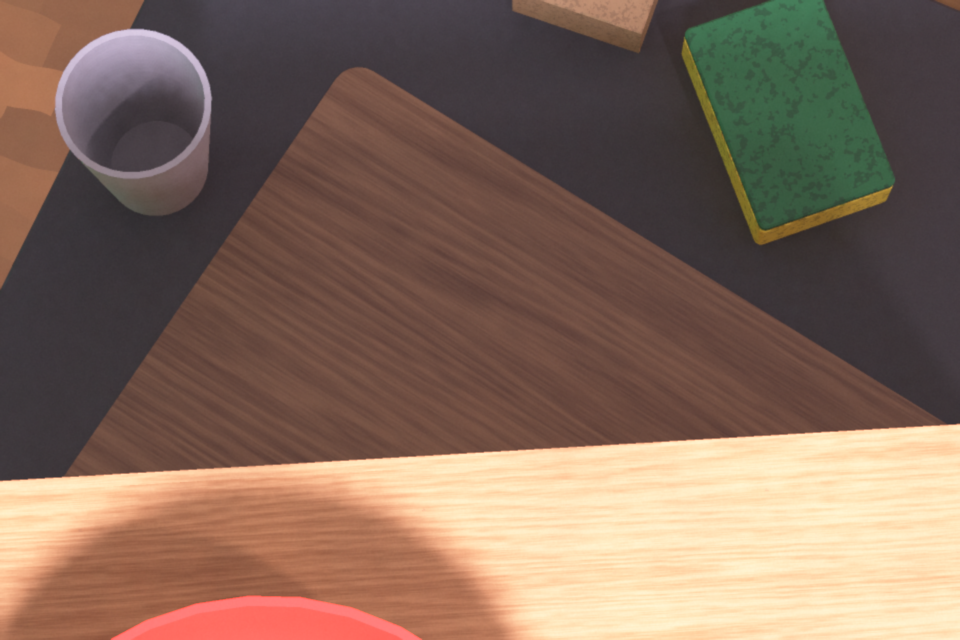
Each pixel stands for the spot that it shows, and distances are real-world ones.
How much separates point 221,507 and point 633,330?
18.40 inches

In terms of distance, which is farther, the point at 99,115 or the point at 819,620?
the point at 99,115

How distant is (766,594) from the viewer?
105.2 cm

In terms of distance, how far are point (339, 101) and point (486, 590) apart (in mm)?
514

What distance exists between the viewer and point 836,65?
149.2 centimetres

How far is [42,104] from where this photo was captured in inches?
93.76

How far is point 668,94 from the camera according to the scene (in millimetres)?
1523

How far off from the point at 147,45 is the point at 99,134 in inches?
2.79

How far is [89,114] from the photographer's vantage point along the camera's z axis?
146.2cm

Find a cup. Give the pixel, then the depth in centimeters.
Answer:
(138, 118), 150.9 centimeters

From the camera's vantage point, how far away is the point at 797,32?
149.6 centimetres

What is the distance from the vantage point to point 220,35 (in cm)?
153.1

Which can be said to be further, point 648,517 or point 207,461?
point 207,461

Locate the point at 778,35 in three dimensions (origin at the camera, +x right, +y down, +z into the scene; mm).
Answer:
(144, -137, 1495)

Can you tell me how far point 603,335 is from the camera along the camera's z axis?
1.494 m

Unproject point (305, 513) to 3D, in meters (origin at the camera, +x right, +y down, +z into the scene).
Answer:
(-0.060, 0.066, 1.059)

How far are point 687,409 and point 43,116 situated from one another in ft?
3.326
